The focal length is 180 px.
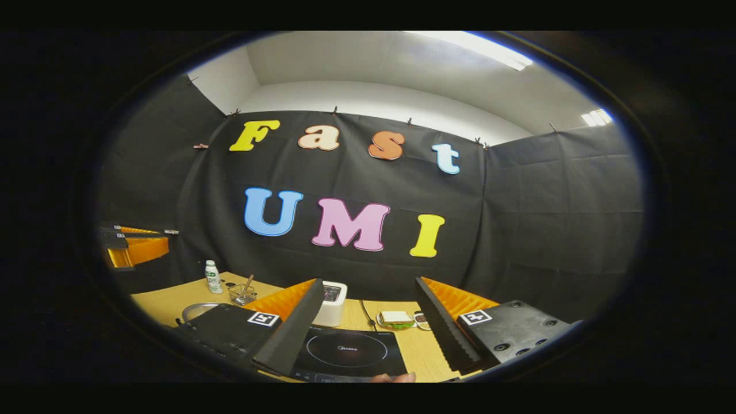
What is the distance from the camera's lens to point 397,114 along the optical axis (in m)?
0.918

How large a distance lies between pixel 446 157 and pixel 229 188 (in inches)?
51.42

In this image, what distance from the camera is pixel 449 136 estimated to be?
0.908 m

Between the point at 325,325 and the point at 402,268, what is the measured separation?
21.05 inches

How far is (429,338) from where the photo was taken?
0.443 m

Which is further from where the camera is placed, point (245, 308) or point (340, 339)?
point (340, 339)

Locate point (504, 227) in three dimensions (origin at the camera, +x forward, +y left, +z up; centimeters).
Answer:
(76.5, -79.1, -4.3)

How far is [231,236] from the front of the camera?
0.771m

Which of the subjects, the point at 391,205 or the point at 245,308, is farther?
the point at 391,205

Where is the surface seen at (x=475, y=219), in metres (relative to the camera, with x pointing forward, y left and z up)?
(0.909, -0.652, 0.006)

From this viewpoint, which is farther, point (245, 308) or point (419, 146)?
point (419, 146)

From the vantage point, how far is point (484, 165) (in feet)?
3.031

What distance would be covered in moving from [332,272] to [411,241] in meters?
0.438

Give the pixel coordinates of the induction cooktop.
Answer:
[345, 351]

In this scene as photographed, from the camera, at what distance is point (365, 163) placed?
85.7 centimetres

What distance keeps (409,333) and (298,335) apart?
23.30 inches

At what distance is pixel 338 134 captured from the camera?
85.6 cm

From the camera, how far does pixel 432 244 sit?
2.882ft
